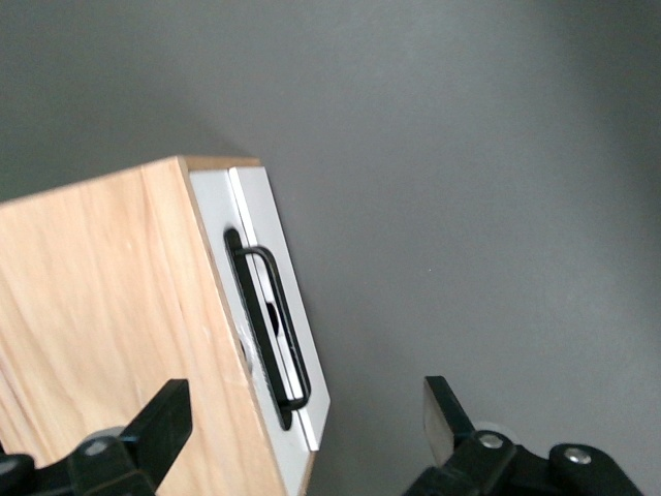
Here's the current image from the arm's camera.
Query: Is the handle at pixel x=293, y=339 less than 10cm from where the fingers end?
A. Yes
B. No
Result: B
